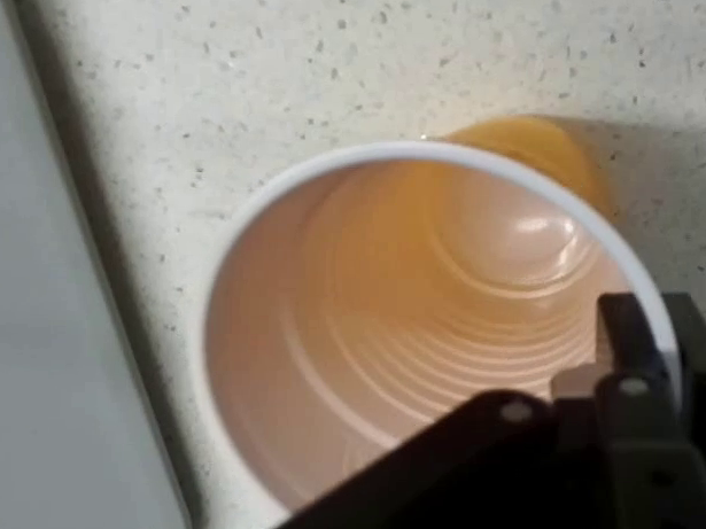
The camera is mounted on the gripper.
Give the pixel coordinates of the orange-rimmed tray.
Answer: No orange-rimmed tray in view, so I can't say.
Could you check which is nearer to the camera, the spot at pixel <281, 53> or the spot at pixel <53, 241>? Answer in a sentence.
Answer: The spot at pixel <281, 53> is nearer.
How far does the camera sit from the orange cup @ <397, 316>? (Unit: inches) Tell me briefly.
Answer: Somewhere near 8.2 inches.
Who is nearer to the camera, the spot at pixel <501, 26> or the spot at pixel <254, 438>? Answer in a sentence.
Answer: The spot at pixel <254, 438> is nearer.
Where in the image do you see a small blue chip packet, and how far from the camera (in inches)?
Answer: I can't spot any small blue chip packet.
